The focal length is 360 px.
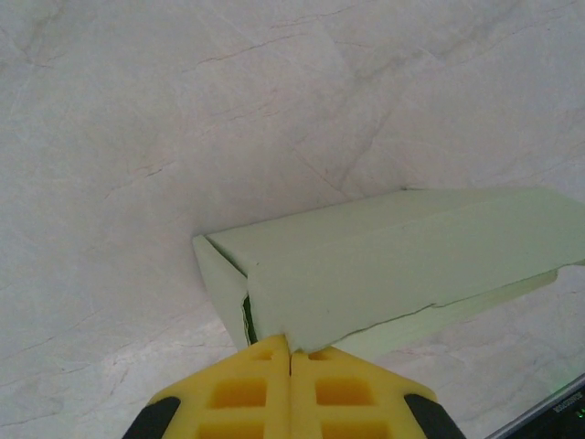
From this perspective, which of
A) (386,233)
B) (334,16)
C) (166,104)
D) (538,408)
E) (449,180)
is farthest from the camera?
(538,408)

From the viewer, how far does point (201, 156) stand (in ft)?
0.65

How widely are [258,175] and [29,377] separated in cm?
16.2

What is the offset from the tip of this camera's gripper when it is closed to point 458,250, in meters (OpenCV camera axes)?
(0.056, -0.025, 0.025)

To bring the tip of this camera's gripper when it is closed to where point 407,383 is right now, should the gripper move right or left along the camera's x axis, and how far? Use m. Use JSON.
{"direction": "right", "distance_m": 0.021}

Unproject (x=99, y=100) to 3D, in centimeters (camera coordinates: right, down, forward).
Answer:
(-9.1, -5.8, 17.2)

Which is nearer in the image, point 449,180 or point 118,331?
point 118,331

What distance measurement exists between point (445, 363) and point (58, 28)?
1.164 feet

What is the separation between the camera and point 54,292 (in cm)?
18.2

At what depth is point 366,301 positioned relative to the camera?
96mm

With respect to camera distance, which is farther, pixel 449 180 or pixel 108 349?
pixel 449 180

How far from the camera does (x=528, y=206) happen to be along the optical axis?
144 mm

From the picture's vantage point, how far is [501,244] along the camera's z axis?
0.12 meters

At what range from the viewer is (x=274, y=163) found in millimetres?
213

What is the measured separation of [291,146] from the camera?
8.47 inches

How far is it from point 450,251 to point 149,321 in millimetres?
166

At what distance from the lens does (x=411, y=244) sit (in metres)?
0.12

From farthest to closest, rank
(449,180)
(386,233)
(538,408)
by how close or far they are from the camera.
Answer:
(538,408), (449,180), (386,233)

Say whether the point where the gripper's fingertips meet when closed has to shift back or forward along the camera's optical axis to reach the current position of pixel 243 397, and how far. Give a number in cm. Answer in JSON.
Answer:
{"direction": "back", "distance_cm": 2.1}

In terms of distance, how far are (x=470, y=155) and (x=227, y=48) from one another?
7.67 inches

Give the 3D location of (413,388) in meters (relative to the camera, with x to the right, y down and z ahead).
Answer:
(0.023, 0.030, 0.064)

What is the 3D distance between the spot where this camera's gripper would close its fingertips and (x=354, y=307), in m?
0.02

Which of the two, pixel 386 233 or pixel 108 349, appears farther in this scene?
pixel 108 349

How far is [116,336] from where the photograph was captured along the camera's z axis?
0.653 feet

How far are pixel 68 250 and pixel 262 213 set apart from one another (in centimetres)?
10.5

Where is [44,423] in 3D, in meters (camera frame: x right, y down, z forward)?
(-0.132, 0.111, 0.194)

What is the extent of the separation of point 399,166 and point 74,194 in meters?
0.20
